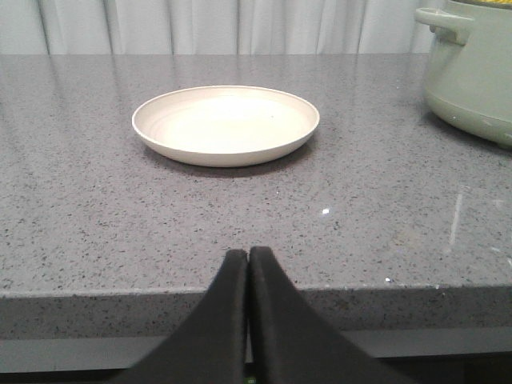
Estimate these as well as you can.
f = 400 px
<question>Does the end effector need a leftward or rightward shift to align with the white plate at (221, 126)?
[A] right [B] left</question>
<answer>B</answer>
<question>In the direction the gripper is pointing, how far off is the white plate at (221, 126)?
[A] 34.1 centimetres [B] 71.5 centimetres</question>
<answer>A</answer>
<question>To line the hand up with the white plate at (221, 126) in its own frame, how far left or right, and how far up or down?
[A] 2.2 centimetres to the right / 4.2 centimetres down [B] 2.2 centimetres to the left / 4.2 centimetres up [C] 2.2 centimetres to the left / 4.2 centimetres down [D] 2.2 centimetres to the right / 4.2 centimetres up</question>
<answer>C</answer>
